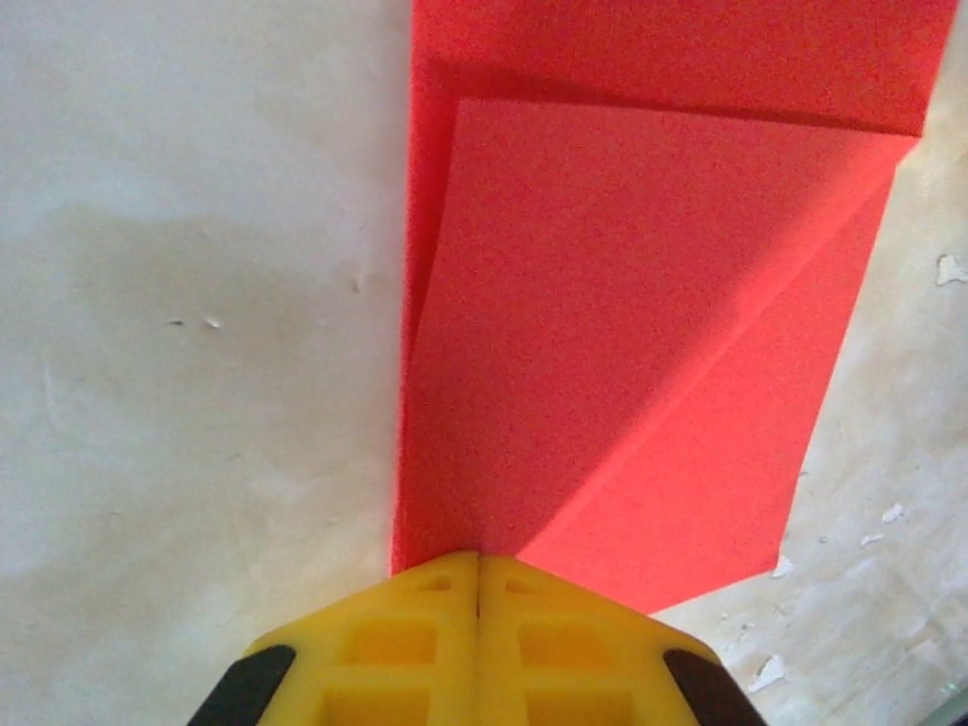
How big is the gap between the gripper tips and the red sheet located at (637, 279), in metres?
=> 0.053 metres
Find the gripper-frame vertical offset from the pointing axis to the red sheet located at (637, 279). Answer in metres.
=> 0.045 metres up
